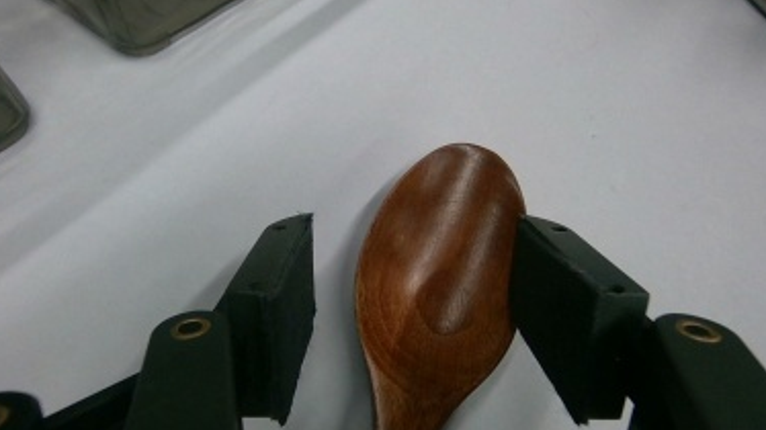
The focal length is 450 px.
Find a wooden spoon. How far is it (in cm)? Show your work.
Pixel: (433, 271)
Endpoints: (357, 300), (508, 313)
Apparent size = √((508 - 357)² + (313 - 300)²) = 152 px
True size ≈ 3.1 cm
Depth = focal length · true size / apparent size = 450 · 3.1 / 152 = 9.2 cm
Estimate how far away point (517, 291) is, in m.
0.090
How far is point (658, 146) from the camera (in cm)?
15.7
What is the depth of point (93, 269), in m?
0.108
